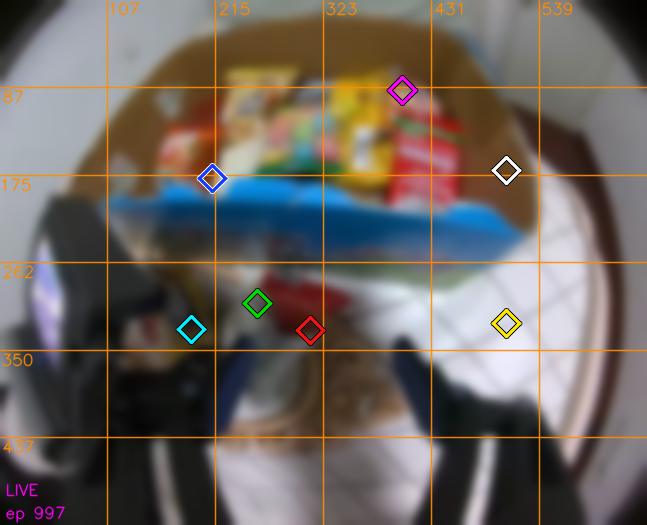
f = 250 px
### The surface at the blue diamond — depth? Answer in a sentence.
Its depth is about 7.9 inches.

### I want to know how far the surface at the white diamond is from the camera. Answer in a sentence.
It's roughly 4.6 inches from the lens.

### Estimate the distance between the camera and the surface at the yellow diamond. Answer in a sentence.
The camera is 7.2 inches from the surface at the yellow diamond.

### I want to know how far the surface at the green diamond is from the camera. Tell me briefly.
Somewhere near 7.0 inches.

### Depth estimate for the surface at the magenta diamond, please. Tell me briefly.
Roughly 7.2 inches from the viewpoint.

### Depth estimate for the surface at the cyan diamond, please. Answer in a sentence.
It's roughly 6.6 inches from the lens.

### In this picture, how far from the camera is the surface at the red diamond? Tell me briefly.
Around 7.1 inches.

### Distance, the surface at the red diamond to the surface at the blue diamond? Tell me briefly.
About 6.2 inches apart.

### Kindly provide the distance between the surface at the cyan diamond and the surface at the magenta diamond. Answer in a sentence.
My estimate is 10.9 inches.

